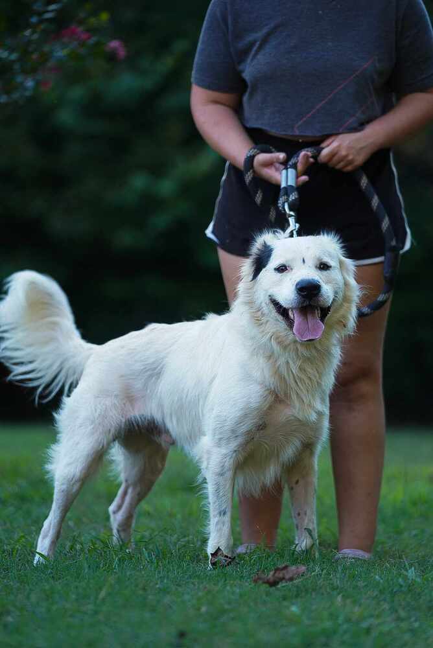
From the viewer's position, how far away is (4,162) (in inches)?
687

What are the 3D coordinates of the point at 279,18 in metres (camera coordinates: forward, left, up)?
(4.28, -0.30, 1.45)

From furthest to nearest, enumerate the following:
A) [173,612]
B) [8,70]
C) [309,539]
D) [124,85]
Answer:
[124,85]
[8,70]
[309,539]
[173,612]

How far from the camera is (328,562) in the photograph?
3834 mm

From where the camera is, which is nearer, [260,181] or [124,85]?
[260,181]

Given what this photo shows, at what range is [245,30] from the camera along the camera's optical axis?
4.38 metres

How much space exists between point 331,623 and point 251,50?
2745 millimetres

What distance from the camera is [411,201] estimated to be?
17.9 meters

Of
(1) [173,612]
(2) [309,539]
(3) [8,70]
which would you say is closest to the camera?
(1) [173,612]

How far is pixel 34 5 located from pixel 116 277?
12.2m

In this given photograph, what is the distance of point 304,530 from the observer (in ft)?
13.9

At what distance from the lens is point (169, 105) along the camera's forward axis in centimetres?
1731

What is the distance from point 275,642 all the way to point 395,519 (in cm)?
372

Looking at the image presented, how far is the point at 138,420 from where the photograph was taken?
455 cm

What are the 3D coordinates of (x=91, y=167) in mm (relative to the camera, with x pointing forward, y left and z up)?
(17734, 2446, 3068)

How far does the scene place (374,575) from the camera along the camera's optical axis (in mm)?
3490

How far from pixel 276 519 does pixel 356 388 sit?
2.58 ft

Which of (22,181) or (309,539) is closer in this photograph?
(309,539)

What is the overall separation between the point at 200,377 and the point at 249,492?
0.60m

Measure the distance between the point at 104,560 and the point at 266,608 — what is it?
1.01 m

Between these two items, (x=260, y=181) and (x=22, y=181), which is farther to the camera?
(x=22, y=181)

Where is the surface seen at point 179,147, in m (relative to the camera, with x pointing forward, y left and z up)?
(17.39, 0.72, 3.39)

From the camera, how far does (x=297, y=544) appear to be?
4.18 metres
